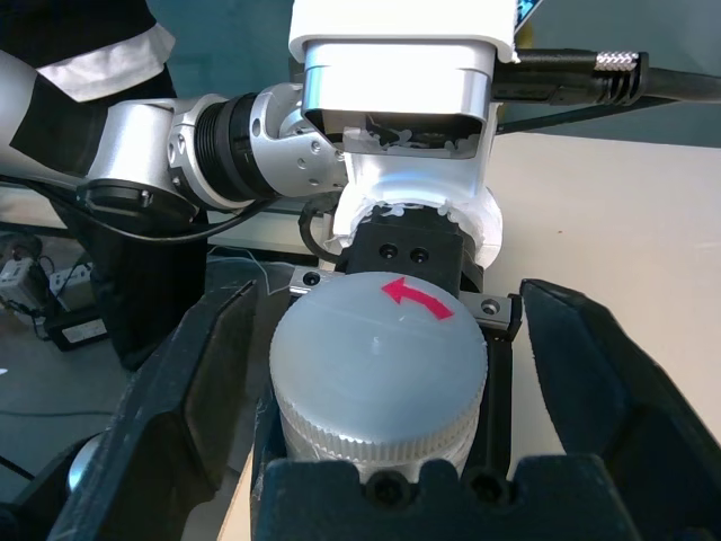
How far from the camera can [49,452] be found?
100.6 centimetres

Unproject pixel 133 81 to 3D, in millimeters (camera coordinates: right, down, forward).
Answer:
(-325, -282, 648)

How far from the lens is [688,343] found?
0.359 metres

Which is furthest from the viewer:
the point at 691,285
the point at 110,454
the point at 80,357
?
the point at 80,357

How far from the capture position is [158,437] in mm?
73

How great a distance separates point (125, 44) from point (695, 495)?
76.0 centimetres

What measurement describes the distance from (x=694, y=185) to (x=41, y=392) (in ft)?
4.604

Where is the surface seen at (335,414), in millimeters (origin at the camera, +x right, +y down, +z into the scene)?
(-4, 29, 89)

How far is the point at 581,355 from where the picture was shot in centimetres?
9.2

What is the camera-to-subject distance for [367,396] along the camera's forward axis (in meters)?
0.092

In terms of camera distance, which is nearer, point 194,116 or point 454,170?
point 454,170

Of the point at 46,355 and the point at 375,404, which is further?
the point at 46,355

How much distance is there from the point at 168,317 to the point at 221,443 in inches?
37.17

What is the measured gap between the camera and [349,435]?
0.086m

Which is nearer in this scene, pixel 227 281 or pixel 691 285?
pixel 691 285

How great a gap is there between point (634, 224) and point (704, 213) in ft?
0.288

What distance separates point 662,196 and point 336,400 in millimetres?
583

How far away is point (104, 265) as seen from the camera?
2.586 feet

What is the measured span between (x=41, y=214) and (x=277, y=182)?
144.7 cm

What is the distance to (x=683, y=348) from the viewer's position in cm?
35.5

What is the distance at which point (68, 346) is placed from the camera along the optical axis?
1.171 m

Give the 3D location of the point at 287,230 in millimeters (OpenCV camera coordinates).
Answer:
(-211, -133, 1444)

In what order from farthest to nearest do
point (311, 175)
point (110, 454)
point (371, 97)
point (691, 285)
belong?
1. point (691, 285)
2. point (311, 175)
3. point (371, 97)
4. point (110, 454)
